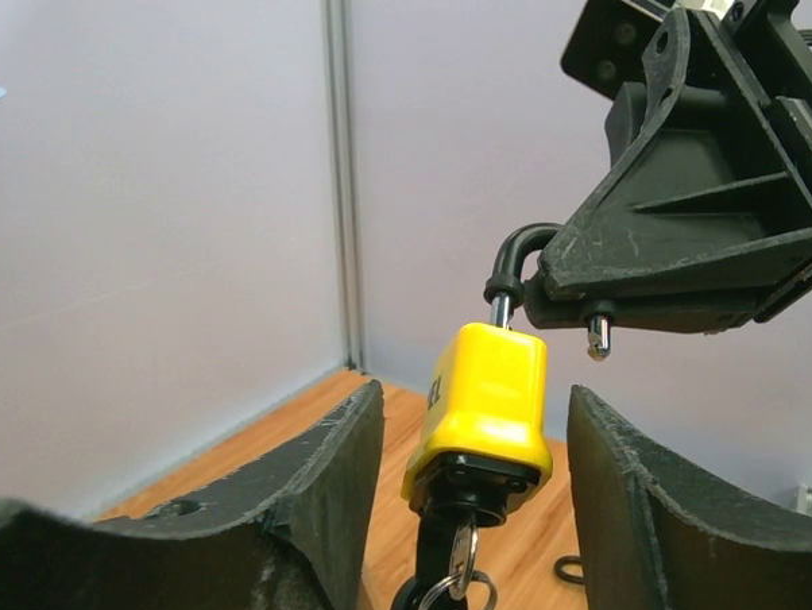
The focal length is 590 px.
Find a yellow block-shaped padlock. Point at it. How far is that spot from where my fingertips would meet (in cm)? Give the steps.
Where the fingertips would meet: at (475, 398), depth ~ 14.9 cm
Yellow block-shaped padlock: at (488, 385), depth ~ 13.0 cm
Ahead = object depth - fingertip depth = 13.0 - 14.9 = -1.9 cm
Right of the fingertips ~ 0.3 cm
Down from the fingertips ~ -0.5 cm
Distance = sqrt(ahead**2 + right**2 + down**2) = sqrt((-1.9)**2 + 0.3**2 + (-0.5)**2) = 2.0 cm
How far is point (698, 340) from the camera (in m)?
0.758
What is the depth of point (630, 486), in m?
0.087
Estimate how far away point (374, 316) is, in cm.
101.4
